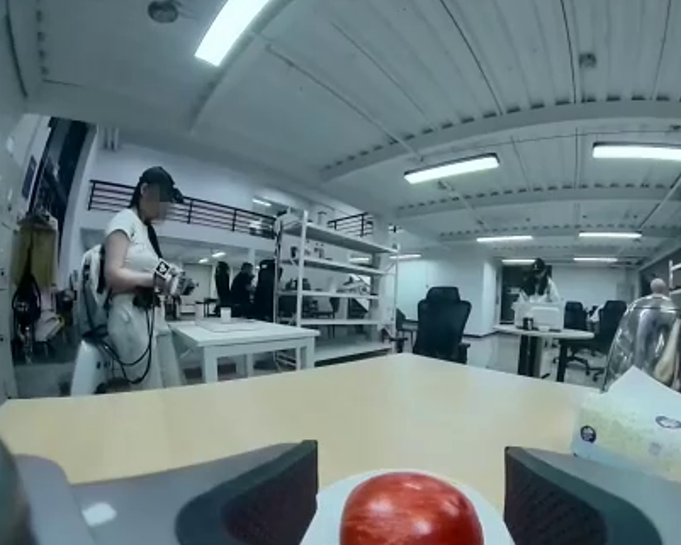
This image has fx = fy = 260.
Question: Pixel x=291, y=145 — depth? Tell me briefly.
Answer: 3.35 m.

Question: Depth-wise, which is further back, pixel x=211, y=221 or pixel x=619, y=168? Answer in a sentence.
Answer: Pixel x=211, y=221 is farther.

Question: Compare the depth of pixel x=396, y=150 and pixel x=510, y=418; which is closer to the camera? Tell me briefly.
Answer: Pixel x=510, y=418, I think.

